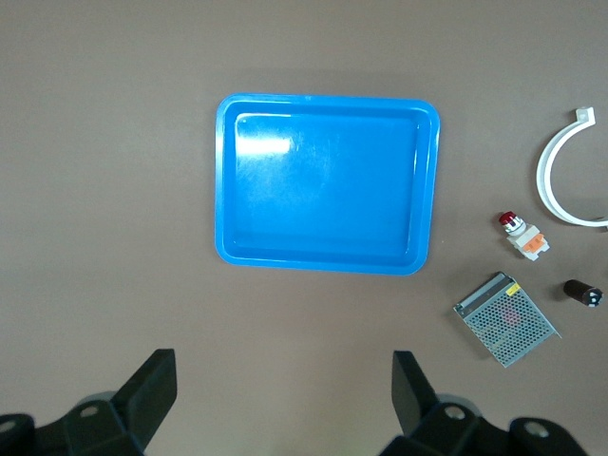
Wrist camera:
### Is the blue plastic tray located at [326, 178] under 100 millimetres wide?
No

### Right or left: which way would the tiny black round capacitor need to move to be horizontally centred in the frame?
left

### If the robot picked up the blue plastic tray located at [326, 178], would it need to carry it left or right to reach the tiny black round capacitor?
right

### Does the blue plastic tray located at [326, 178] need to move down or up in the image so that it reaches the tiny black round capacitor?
down

